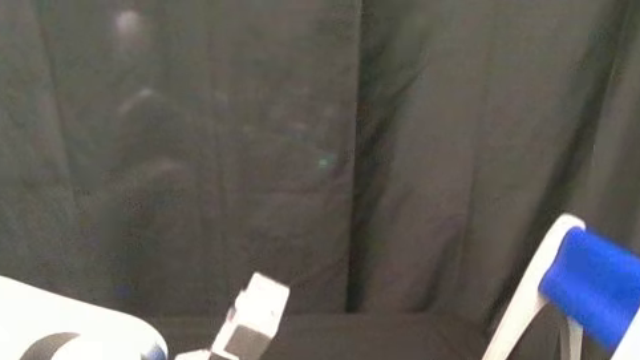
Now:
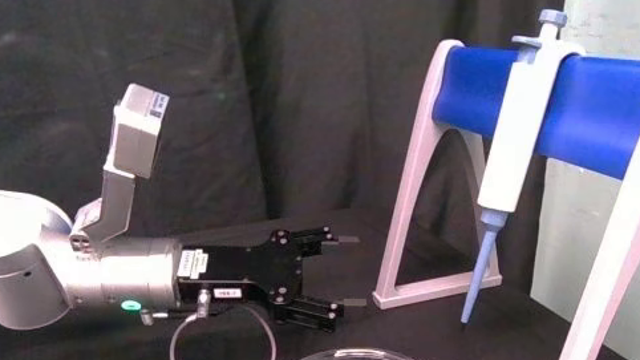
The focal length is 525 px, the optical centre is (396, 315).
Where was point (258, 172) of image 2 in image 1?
[346, 268]
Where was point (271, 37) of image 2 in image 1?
[385, 147]
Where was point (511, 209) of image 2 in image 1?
out of view
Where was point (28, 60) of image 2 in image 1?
[159, 146]
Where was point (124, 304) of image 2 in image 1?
out of view
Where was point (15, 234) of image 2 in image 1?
out of view
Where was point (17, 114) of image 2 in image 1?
[138, 191]
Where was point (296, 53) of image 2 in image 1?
[406, 164]
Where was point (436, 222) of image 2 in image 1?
hidden
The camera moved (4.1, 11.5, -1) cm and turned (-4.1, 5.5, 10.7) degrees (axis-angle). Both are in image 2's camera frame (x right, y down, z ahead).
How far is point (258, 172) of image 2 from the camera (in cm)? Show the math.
Match in image 1: (346, 268)
Lens distortion: small
Corrected for the turn = (346, 268) rotated by (4.1, -5.5, -10.7) degrees = (282, 244)
Parallax in y = 244 - 172 = 72 px
Pixels from centre = 244 - 315 = -71 px
Depth = (focal length * move down - pixels from centre * move ahead) / parallax = (525 * 11.5 - (-71) * (-1)) / 72 = (6037.5 - 71) / 72 = 5966.5 / 72 = 82.9 cm
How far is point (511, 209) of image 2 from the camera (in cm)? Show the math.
Match in image 1: out of view, so can't triangulate
Estimated depth: about 40.1 cm
